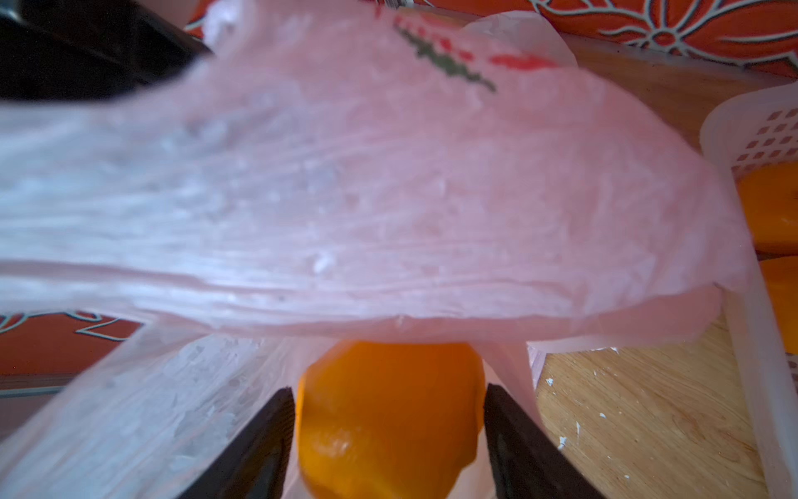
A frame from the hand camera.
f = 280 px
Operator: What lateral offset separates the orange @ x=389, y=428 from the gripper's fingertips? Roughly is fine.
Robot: left by 1 millimetre
